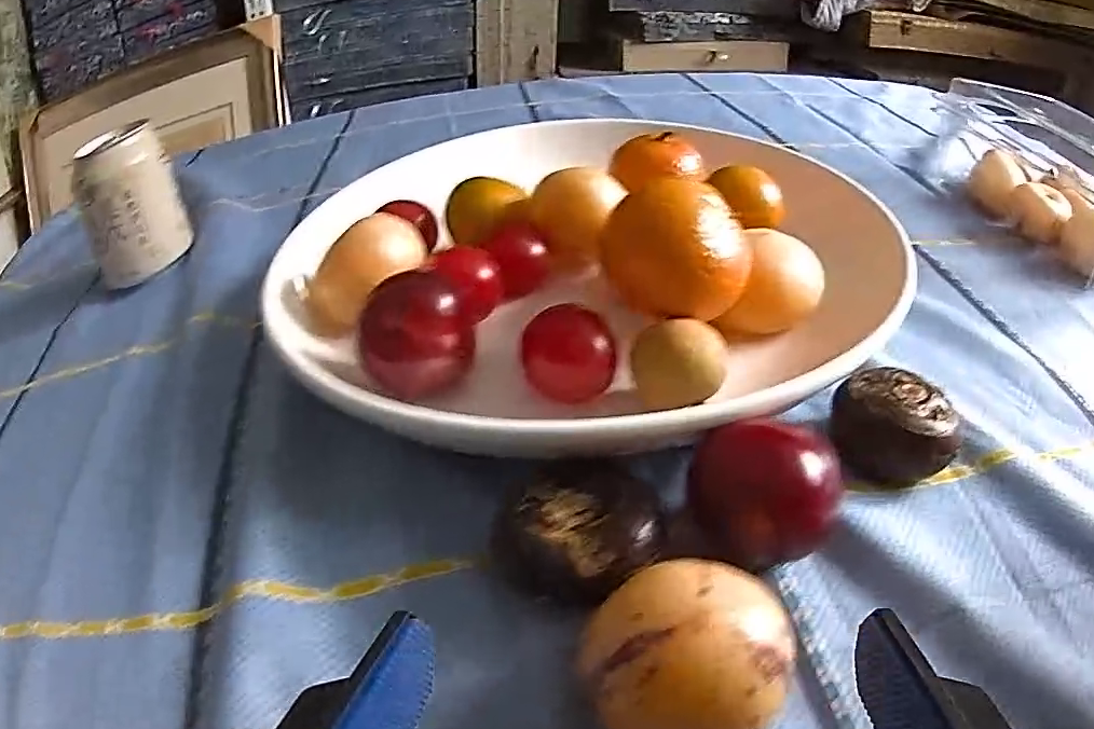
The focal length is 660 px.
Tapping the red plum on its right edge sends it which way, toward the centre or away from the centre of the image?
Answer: toward the centre
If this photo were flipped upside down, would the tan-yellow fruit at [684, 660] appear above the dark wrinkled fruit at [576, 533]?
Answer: yes
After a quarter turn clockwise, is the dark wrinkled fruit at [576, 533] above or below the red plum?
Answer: above
